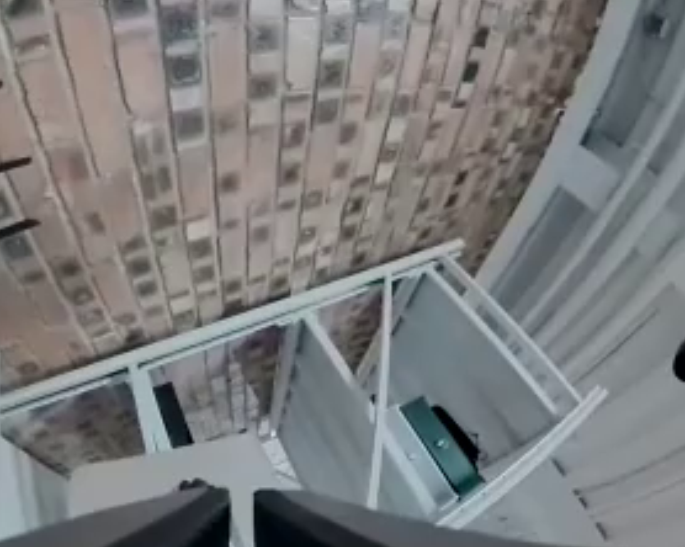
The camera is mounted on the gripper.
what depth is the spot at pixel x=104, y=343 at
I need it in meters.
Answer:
0.799 m
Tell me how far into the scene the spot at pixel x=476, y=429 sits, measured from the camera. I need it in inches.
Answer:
52.5 in
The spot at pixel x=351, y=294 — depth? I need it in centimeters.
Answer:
115.8 cm
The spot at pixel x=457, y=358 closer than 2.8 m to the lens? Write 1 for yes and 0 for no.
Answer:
1
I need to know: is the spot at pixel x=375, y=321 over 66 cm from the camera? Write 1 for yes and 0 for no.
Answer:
1
